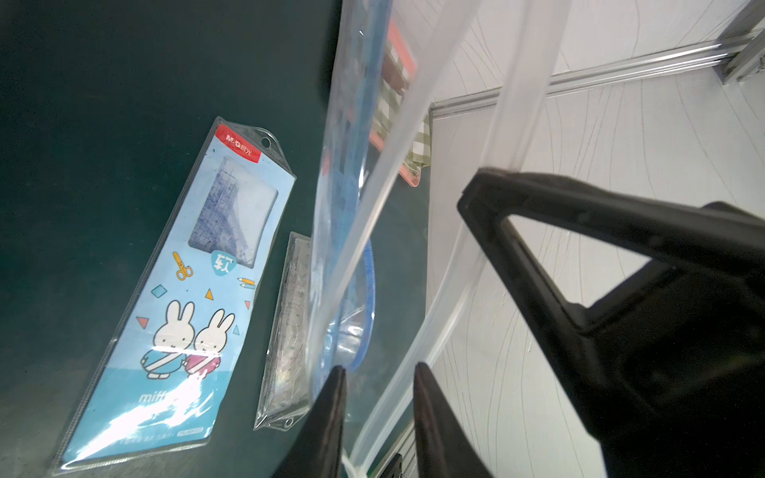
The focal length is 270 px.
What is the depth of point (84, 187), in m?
0.148
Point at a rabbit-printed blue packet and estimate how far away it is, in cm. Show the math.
Location: (155, 394)
Opposite edges: (136, 289), (243, 340)
Apparent size = sqrt((243 - 136)^2 + (340 - 289)^2) = 119 px
True size ≈ 8.1 cm
Distance from the camera = focal length * true size / apparent size = 270 * 8.1 / 119 = 18.4 cm
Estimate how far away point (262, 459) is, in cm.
25.0
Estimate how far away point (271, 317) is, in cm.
25.9
